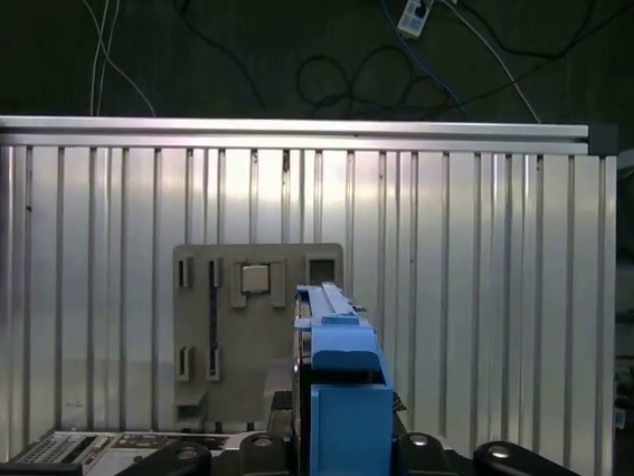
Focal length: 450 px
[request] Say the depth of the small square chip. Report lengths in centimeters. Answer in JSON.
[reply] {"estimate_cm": 53.0}
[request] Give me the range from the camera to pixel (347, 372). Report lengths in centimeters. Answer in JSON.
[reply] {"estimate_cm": 11.6}
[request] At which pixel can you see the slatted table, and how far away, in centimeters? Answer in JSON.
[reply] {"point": [484, 303], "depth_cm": 55.9}
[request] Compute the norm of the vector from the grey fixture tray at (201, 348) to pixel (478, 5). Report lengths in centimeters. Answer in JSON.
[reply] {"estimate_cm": 139.2}
